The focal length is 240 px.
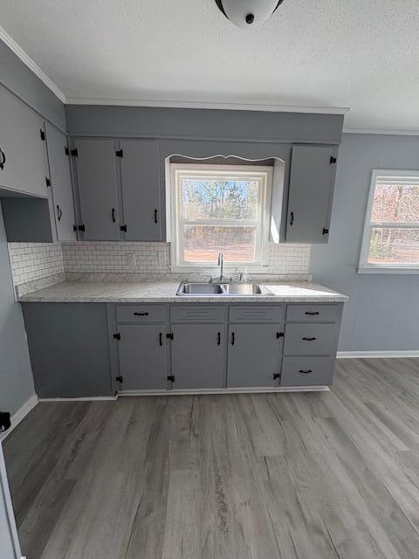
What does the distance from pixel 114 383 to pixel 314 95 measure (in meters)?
2.93

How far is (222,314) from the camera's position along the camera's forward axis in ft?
6.87

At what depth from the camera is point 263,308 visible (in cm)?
211

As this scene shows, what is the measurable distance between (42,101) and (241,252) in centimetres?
207

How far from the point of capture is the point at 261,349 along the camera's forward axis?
218cm

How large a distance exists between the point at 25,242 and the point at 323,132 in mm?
2702

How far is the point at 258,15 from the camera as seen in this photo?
0.96 m

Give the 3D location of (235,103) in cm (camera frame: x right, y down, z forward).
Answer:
(22, -149, 204)

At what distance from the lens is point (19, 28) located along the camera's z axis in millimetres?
1311

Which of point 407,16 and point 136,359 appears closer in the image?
point 407,16

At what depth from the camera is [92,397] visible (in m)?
2.16

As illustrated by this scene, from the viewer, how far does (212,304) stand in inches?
81.4

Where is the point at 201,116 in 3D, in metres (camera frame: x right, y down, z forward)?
(-0.07, -1.40, 2.08)

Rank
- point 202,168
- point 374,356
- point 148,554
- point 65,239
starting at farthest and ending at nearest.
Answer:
point 374,356 → point 202,168 → point 65,239 → point 148,554

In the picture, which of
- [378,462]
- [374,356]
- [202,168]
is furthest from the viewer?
[374,356]

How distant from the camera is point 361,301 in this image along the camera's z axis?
2.84 metres

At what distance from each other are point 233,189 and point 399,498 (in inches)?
105

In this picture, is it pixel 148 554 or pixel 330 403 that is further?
pixel 330 403

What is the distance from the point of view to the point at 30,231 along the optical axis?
1861 mm

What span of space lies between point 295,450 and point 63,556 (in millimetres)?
1406

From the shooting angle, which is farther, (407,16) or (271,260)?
(271,260)

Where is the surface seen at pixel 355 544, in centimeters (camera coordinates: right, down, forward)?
(72, 131, 119)

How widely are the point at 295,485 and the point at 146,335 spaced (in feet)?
4.76
